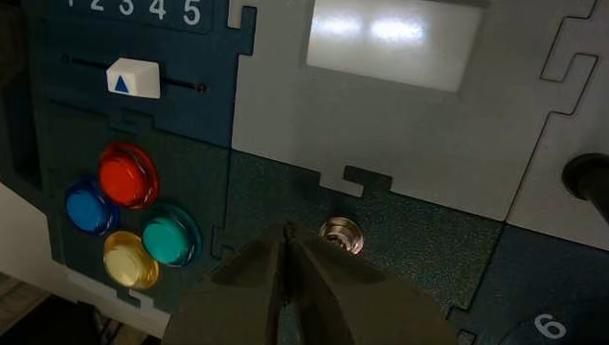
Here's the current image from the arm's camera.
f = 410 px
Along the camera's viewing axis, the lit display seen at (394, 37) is 5.2 inches out.
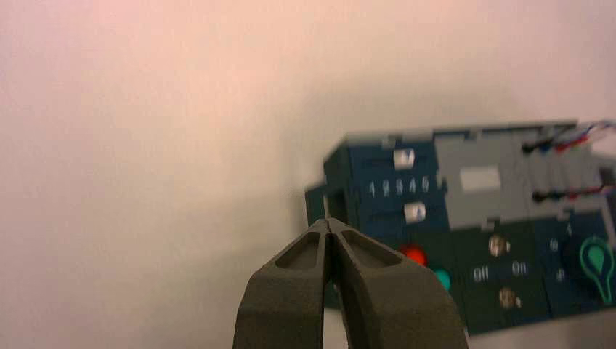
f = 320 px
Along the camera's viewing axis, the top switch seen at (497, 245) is 13.6 inches out.
